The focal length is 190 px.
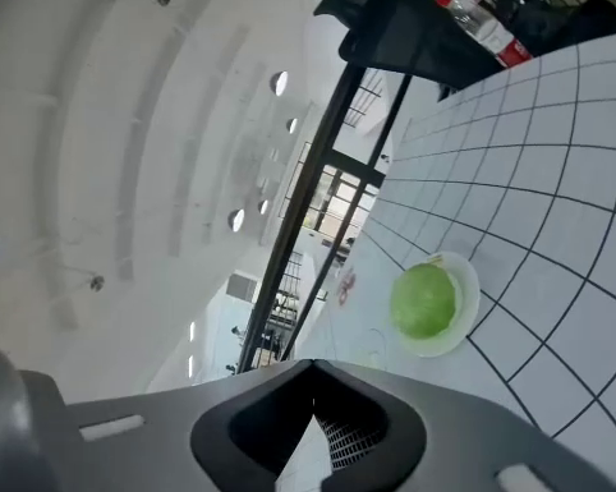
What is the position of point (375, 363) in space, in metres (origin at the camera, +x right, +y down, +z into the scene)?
(0.139, 0.242, 0.344)

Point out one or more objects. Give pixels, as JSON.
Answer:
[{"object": "vegetable", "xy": [423, 299]}]

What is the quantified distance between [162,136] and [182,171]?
849mm

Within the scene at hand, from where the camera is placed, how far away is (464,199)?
0.829 ft

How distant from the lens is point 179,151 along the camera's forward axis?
9.857 feet

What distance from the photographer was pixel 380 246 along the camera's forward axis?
508 mm

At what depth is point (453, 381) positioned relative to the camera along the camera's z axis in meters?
0.171

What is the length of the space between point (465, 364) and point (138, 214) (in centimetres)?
384.6

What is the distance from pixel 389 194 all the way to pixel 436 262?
0.319 metres

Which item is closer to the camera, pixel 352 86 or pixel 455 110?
pixel 455 110

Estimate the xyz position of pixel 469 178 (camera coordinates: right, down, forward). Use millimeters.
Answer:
(260, -115, 250)

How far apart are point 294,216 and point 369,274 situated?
0.348 meters

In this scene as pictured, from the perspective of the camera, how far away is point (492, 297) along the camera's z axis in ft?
0.546

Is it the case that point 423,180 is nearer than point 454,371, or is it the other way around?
point 454,371

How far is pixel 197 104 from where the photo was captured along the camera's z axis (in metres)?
2.861

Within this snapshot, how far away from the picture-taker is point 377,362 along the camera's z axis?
0.339 m

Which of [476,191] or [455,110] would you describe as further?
[455,110]

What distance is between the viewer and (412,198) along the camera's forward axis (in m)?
0.412
